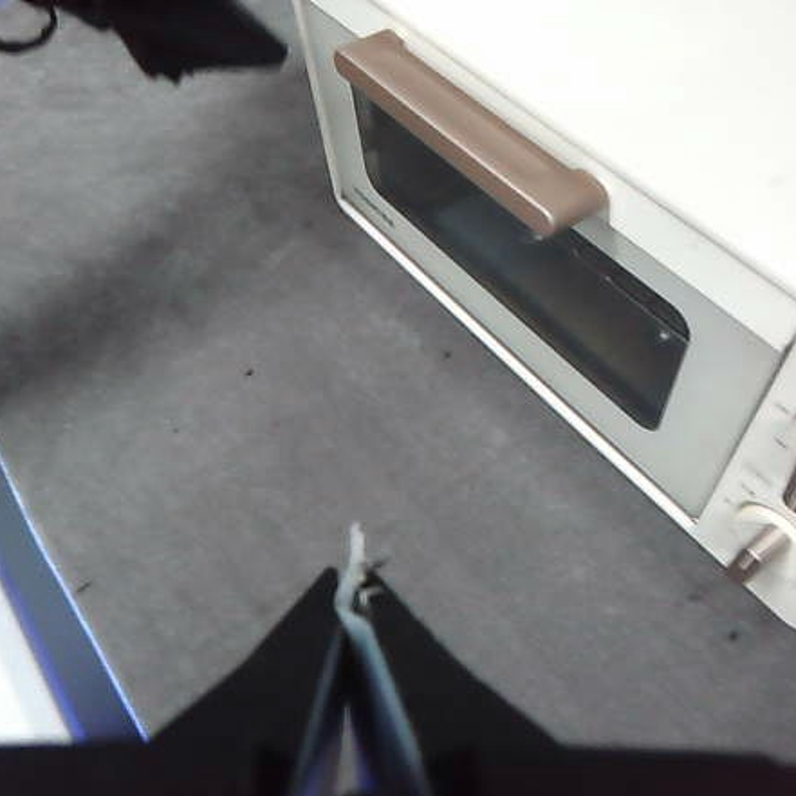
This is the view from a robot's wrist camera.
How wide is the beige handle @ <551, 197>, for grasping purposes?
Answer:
2.4 cm
